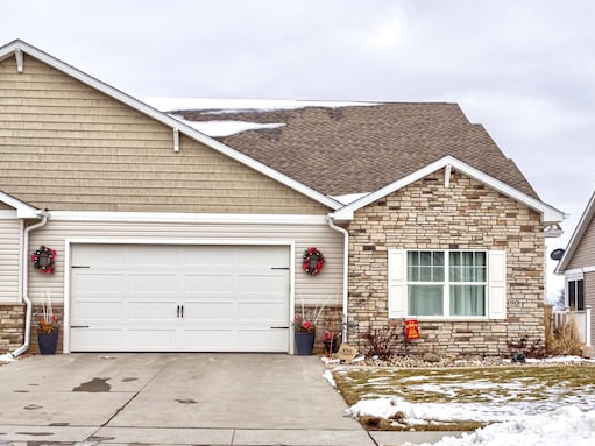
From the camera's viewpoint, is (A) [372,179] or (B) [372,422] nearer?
(B) [372,422]

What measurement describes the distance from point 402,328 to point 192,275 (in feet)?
13.7

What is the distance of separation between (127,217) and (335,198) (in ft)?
14.2

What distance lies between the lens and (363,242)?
1686 centimetres

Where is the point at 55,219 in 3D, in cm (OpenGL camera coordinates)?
(-469, 7, -1702)

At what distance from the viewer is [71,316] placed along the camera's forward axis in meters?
17.1

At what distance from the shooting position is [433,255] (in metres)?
17.1

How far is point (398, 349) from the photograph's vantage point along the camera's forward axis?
54.7ft

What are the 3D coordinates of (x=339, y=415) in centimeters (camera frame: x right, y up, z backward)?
(48, -222, -1025)

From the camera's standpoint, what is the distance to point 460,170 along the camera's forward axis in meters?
17.0

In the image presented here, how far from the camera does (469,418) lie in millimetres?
9489

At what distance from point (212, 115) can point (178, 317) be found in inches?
324

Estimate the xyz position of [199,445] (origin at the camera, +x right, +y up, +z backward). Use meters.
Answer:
(-0.94, -2.13, -8.45)

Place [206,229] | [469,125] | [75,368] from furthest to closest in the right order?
[469,125] → [206,229] → [75,368]

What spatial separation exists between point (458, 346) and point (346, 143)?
250 inches

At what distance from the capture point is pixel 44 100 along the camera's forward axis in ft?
57.3

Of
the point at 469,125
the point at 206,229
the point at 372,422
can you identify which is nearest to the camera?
the point at 372,422

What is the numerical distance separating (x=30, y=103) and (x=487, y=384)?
1058cm

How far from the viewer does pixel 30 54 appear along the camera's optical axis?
17370 millimetres

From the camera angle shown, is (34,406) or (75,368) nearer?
(34,406)

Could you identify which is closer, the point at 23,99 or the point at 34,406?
the point at 34,406

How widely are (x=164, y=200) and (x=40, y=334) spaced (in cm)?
347

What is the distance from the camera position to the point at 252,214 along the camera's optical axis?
17.2 meters
